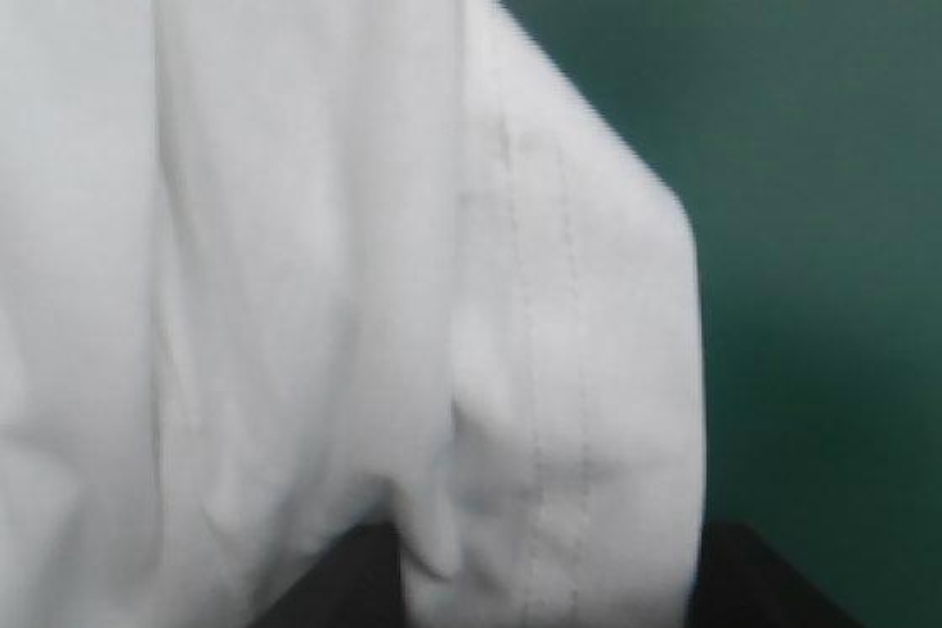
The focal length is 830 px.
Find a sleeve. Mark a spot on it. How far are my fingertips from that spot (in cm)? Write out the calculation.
Where the fingertips would meet: pixel (545, 583), depth ≈ 12.2 cm
Sleeve: pixel (566, 537), depth ≈ 11.3 cm
Forward = object depth - fingertip depth = 11.3 - 12.2 = -0.9 cm
Right of the fingertips ≈ 0.3 cm
Down from the fingertips ≈ -0.9 cm
Straight-line distance = √(forward² + right² + down²) = √((-0.9)² + 0.3² + (-0.9)²) = 1.3 cm
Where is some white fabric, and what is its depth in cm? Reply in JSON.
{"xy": [338, 270], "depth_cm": 10.3}
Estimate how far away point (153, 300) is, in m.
0.104
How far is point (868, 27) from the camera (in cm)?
9.8
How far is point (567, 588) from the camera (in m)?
0.115
